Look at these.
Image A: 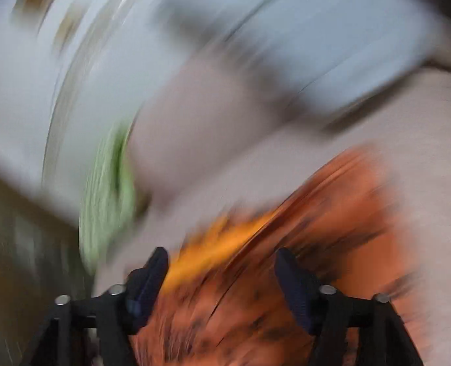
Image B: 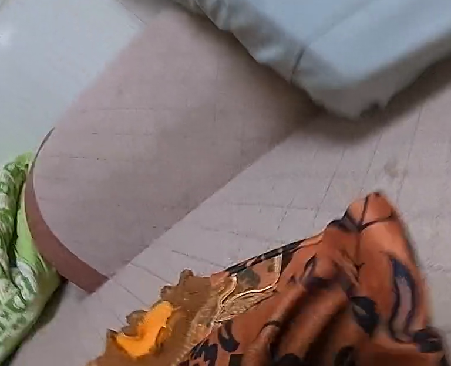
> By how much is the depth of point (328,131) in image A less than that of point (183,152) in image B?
15.2 cm
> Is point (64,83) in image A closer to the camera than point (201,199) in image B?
nope
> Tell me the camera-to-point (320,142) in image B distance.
34.6 cm
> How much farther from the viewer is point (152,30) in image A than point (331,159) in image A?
21.1 cm
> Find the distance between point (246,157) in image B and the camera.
42.0 cm
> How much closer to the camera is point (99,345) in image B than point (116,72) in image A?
15.5 cm
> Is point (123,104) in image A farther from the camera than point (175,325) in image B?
yep
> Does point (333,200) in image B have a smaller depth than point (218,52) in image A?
yep
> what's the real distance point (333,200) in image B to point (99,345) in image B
32.9 cm
